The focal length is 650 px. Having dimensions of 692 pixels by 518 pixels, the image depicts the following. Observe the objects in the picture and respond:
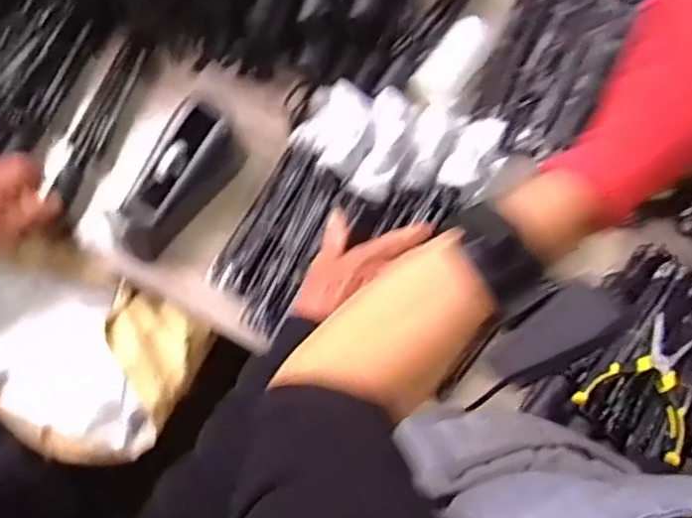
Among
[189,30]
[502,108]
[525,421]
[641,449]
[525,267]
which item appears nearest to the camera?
[525,267]

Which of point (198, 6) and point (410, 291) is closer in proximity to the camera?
point (410, 291)

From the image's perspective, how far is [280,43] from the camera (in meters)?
0.801

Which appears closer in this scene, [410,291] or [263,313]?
[410,291]

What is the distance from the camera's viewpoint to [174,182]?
2.468ft

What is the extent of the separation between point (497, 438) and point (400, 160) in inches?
12.99

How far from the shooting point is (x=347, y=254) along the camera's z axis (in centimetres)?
64.5

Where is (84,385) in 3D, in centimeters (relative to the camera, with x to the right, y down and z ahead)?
(-30.4, 14.7, 73.4)

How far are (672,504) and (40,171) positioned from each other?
729mm

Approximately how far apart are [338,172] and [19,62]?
16.22 inches

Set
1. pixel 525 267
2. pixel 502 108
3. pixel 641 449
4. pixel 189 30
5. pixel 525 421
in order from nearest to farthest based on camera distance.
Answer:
pixel 525 267, pixel 525 421, pixel 641 449, pixel 189 30, pixel 502 108

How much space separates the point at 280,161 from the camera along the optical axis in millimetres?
798

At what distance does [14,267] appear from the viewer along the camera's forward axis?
0.765m

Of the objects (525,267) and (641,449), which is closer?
(525,267)

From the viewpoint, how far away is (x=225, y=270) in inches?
29.65

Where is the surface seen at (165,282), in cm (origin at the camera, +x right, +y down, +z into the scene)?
(-22.5, 2.9, 79.4)

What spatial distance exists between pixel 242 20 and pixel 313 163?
0.178 meters

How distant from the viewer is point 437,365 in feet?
1.114

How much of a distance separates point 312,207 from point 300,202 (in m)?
0.018

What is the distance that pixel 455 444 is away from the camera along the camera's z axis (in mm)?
477

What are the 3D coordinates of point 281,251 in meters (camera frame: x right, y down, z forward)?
(-0.074, -0.008, 0.735)

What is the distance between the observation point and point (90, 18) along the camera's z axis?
0.818 metres

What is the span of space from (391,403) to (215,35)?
551mm
